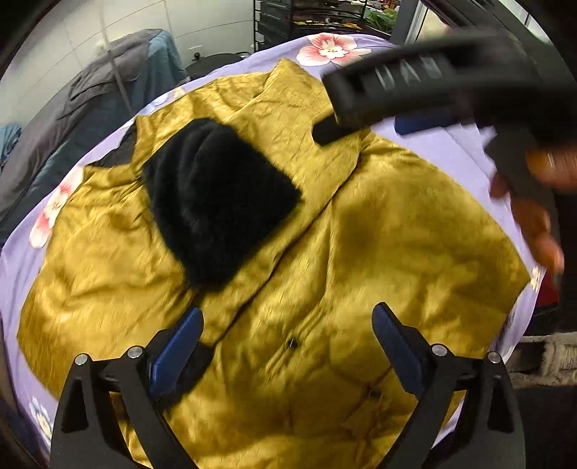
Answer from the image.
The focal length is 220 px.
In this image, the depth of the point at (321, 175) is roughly 8.1 inches.
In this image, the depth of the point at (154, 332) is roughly 5.5 inches.
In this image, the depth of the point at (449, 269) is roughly 7.3 inches.
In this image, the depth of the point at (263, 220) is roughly 6.9 inches.
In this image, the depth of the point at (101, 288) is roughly 5.6 inches.
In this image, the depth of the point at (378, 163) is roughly 9.0 inches.
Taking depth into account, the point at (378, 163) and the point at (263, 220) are 6.0 inches apart.
